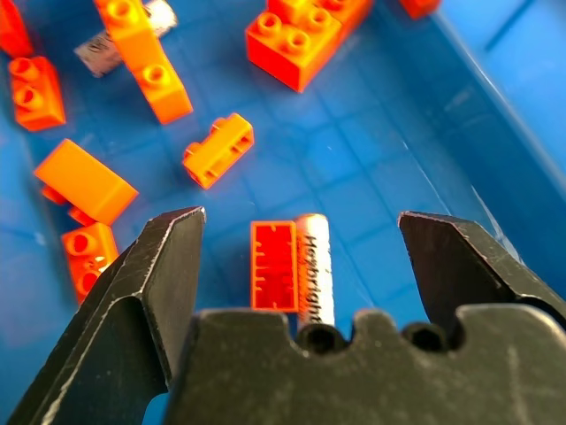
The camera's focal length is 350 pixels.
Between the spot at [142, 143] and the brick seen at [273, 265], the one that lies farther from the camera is the spot at [142, 143].
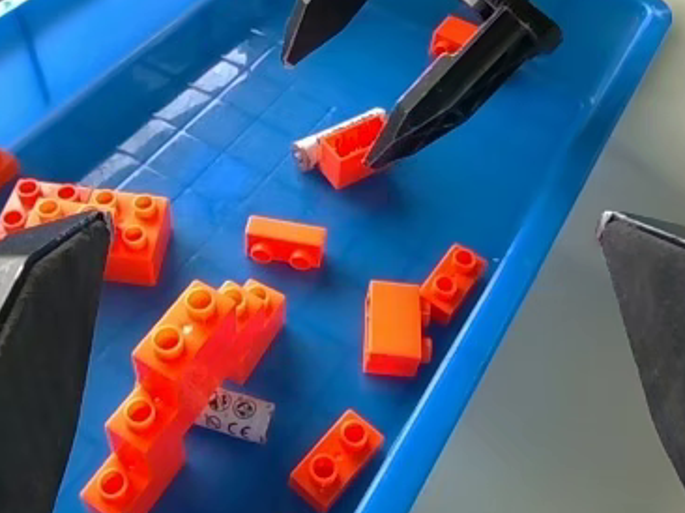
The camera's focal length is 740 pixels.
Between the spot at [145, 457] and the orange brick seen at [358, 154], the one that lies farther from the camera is the orange brick seen at [358, 154].
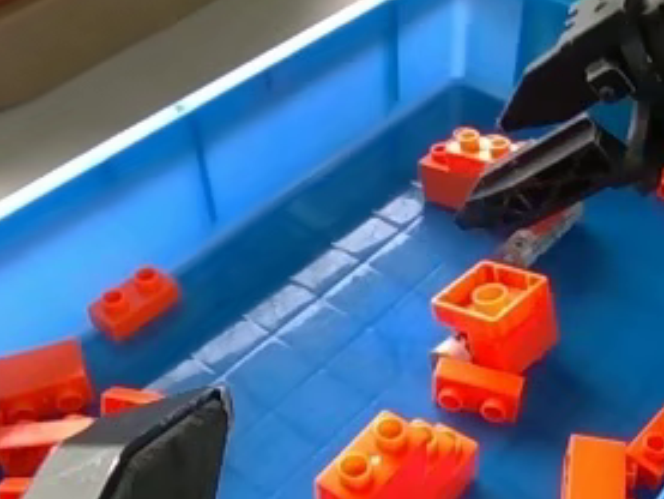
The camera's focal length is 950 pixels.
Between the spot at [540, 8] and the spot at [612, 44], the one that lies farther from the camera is the spot at [540, 8].
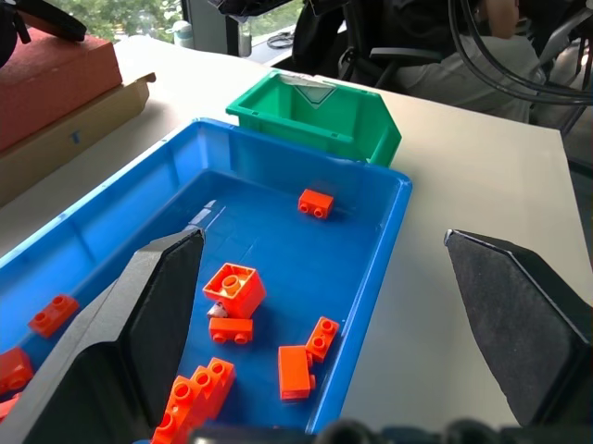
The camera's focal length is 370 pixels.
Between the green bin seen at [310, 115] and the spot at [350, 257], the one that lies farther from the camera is the green bin seen at [310, 115].
